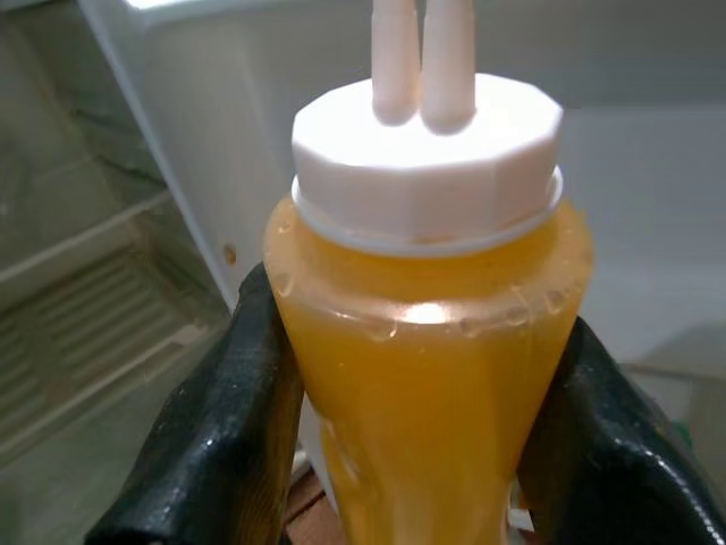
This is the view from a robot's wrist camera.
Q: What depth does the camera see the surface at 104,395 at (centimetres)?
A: 50.0 cm
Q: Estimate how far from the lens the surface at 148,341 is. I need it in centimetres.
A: 54.4 cm
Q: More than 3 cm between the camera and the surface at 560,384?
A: yes
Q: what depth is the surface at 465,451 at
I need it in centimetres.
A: 6.6 cm
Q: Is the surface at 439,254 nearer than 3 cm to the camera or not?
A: no
